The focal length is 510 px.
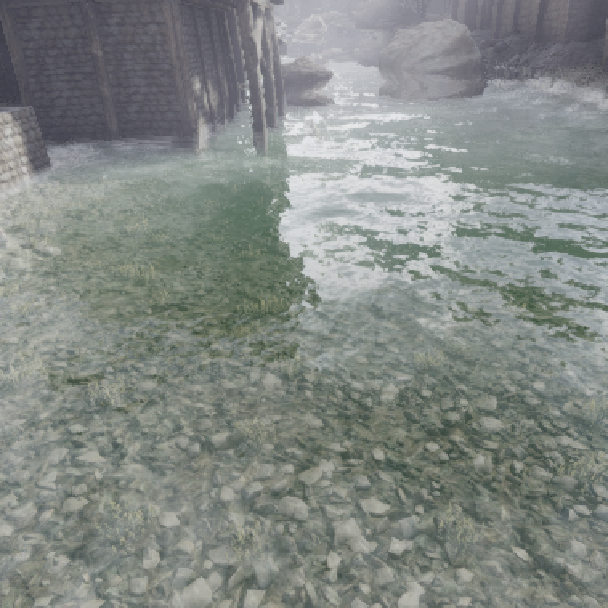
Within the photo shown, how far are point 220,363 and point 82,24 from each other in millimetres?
14921

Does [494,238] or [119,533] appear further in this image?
[494,238]

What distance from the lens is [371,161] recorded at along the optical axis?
16.3m

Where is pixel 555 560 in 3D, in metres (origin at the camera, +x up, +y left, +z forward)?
(-1.95, -1.92, 3.71)

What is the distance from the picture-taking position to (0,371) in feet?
19.9

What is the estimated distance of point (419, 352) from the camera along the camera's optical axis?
6296 millimetres

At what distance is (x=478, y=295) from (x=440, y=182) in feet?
22.5

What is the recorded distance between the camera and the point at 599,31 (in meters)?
29.4

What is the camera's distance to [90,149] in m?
17.2

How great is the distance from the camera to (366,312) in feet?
24.2

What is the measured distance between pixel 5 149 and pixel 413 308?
1068cm

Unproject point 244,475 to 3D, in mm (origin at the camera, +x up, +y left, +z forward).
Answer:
(-1582, 532, 4676)

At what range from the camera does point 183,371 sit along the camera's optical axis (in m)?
6.20

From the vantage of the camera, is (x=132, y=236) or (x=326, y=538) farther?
(x=132, y=236)

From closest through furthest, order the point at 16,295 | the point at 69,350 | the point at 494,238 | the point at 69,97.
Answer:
the point at 69,350 → the point at 16,295 → the point at 494,238 → the point at 69,97

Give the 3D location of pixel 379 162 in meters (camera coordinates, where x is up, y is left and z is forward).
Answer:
(4.35, -2.39, 16.06)

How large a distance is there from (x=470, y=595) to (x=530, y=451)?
5.68ft

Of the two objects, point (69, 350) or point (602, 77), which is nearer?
point (69, 350)

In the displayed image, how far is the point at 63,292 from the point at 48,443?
11.5 feet

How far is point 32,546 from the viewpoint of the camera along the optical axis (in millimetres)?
4078

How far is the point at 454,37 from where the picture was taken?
102 ft

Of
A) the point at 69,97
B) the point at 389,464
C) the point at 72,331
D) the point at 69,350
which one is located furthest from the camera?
the point at 69,97

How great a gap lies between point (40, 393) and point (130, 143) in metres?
14.0
